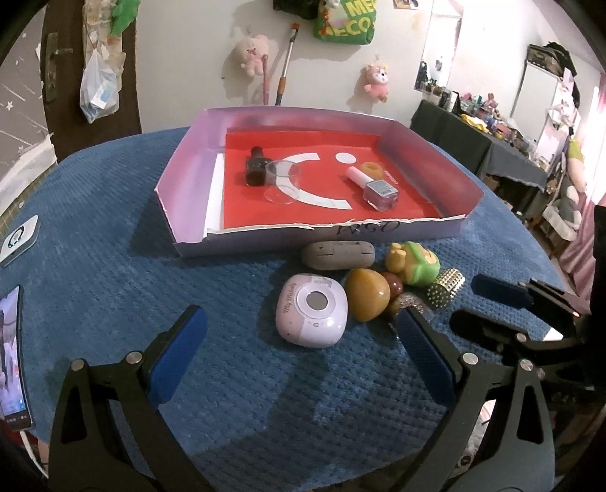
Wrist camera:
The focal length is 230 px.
Does the lilac case at [313, 316] measure more than 7 centimetres in width?
(A) No (B) Yes
Answer: (A)
What is the camera-frame offset (left/right, up/down, forward/back) of the lilac case at [313, 316] relative to the grey case at [339, 256]?
(A) 1.8 centimetres left, 3.5 centimetres down, 1.7 centimetres back (B) 1.8 centimetres left, 3.5 centimetres up, 1.7 centimetres back
Answer: (A)
